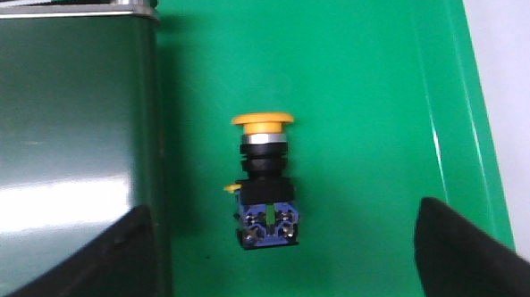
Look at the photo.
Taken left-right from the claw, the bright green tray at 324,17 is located 0.025 meters right.
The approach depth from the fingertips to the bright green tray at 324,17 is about 0.223 meters.
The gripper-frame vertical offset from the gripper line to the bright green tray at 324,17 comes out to 0.027 meters up.
